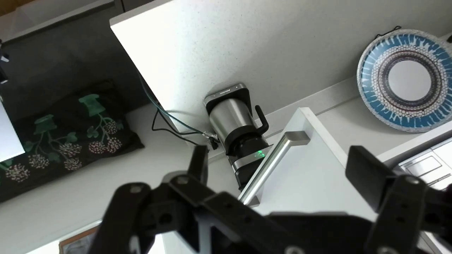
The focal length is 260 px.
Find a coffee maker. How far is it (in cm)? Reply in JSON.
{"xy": [228, 103], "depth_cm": 96.3}
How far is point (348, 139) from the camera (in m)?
1.091
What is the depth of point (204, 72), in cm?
87.9
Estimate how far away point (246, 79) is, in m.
0.975
